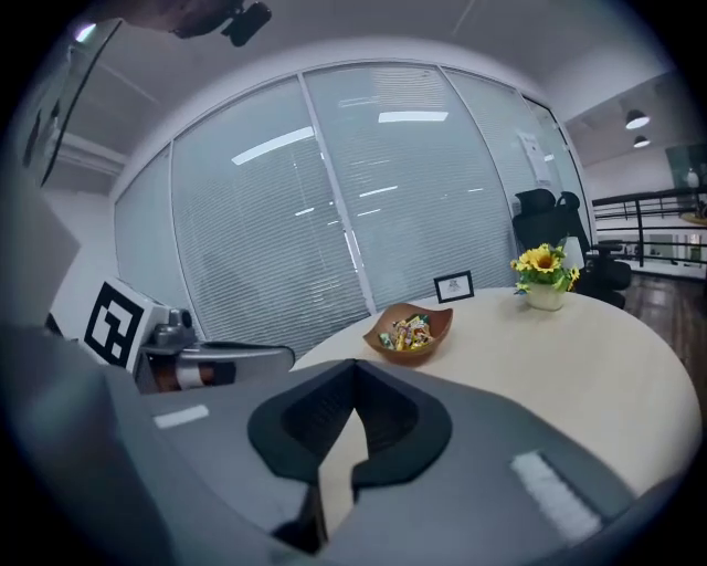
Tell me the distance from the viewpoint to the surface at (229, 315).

Looks like 86.2cm.

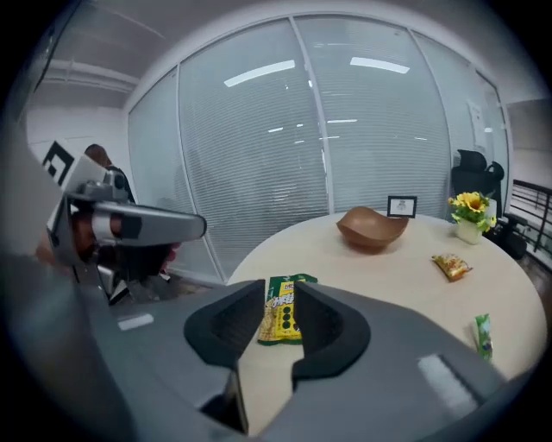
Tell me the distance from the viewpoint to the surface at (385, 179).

Looks like 69.2cm.

